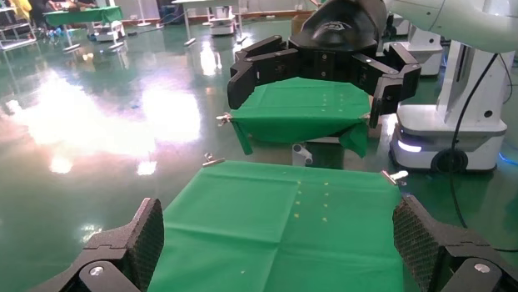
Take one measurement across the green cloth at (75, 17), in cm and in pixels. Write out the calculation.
Actual size ≈ 103.6 cm
Edge pixels: (46, 19), (122, 14)
Size in the image = √((122 - 46)² + (19 - 14)²) = 76 px
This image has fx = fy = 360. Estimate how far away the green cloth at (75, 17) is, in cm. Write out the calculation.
Distance = focal length × actual size / size in the image = 360 × 103.6 / 76 = 490.7 cm
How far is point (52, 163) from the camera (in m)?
2.030
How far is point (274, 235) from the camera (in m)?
0.850
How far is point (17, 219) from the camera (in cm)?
158.4
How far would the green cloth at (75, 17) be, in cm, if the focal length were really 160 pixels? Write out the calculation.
Distance = focal length × actual size / size in the image = 160 × 103.6 / 76 = 218.1 cm
